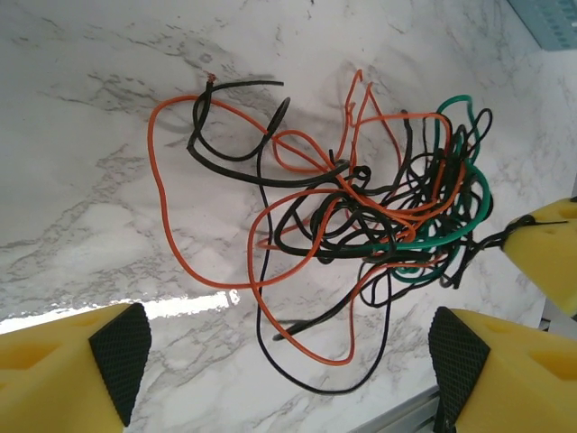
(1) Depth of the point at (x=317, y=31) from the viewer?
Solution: Close to 0.184 m.
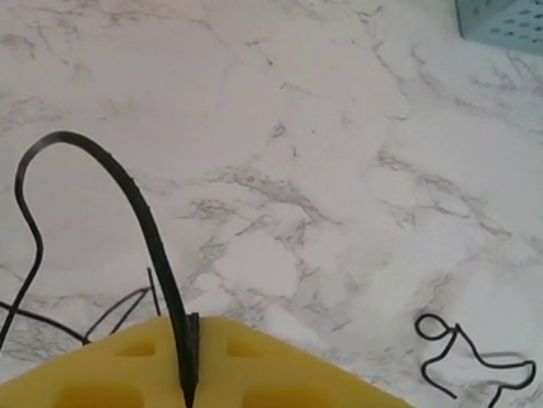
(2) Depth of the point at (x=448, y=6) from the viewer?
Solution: Close to 0.531 m.
